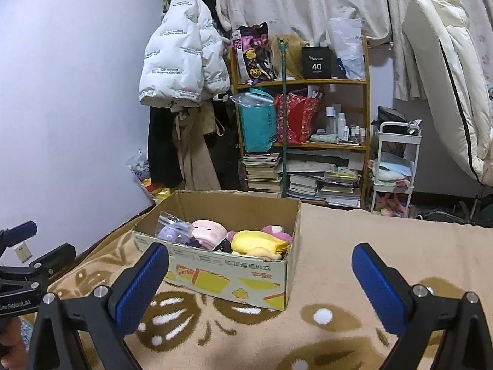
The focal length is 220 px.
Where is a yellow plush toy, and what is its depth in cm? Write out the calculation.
Position in the image: (260, 244)
Opposite edges: (232, 239), (286, 250)
Size in the image = √((286 − 232)² + (250 − 239)²) = 55 px
Physical size ≈ 7.0 cm
Distance from the camera = focal length × physical size / size in the image = 220 × 7.0 / 55 = 28.0 cm
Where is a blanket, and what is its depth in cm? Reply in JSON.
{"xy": [209, 351], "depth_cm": 22.0}
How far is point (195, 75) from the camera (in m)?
0.84
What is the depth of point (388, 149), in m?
1.01
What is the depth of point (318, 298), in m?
0.29
